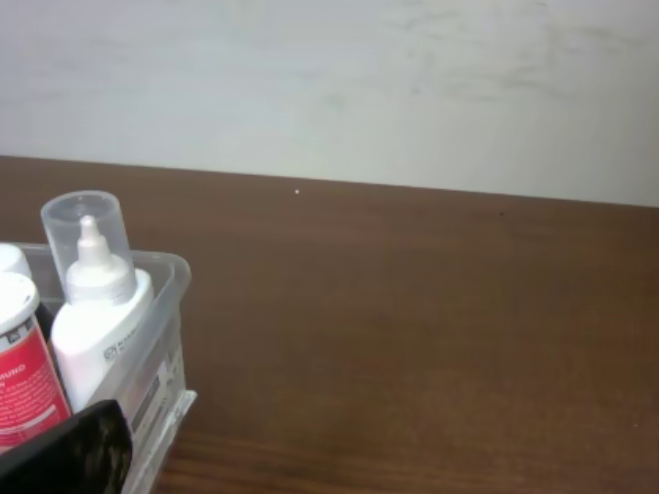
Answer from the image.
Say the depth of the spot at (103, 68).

0.611 metres

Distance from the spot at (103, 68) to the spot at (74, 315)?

0.465 metres

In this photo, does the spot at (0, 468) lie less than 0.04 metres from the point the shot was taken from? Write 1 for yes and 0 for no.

0

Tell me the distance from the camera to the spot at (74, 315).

0.240 metres

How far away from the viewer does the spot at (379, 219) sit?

0.541 metres

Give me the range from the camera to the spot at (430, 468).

0.281 metres

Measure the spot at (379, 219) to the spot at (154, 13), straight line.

0.335 metres

